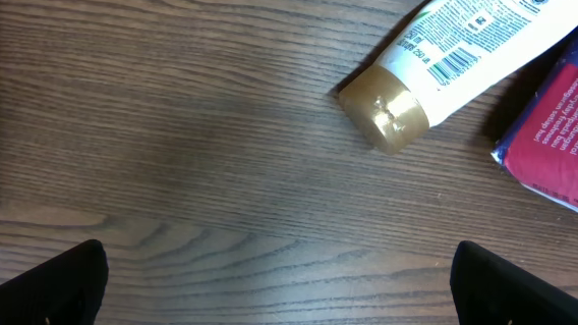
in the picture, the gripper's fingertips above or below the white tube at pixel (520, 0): below
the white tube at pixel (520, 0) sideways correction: right: 13.0 cm
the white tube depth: 17.1 cm
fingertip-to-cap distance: 10.7 cm
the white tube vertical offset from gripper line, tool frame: up: 6.4 cm
